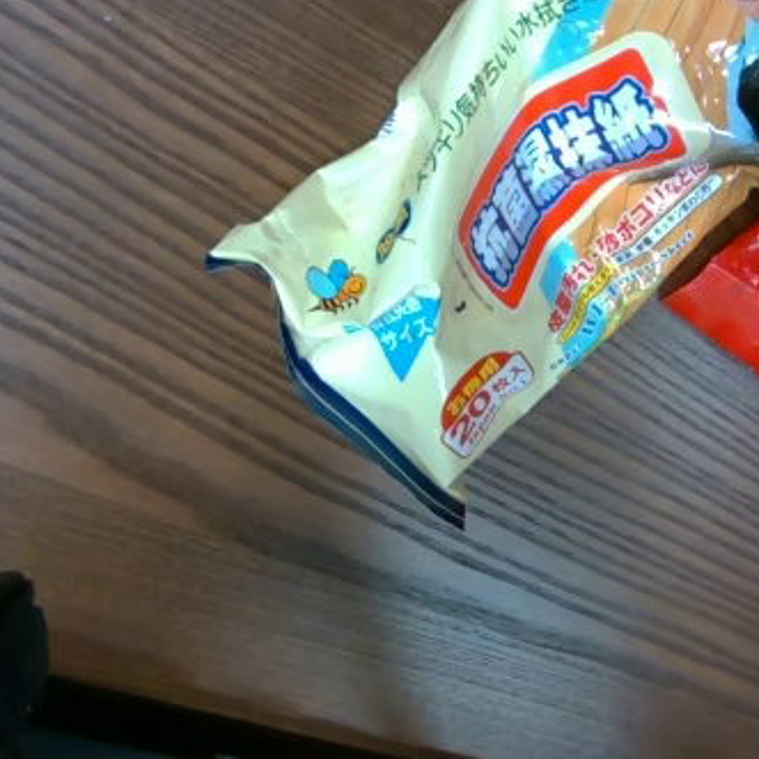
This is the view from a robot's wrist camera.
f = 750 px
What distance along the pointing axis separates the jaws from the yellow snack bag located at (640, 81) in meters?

0.152m.

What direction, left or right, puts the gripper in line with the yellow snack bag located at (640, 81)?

Right.

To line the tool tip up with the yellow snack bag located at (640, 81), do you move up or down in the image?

Up.

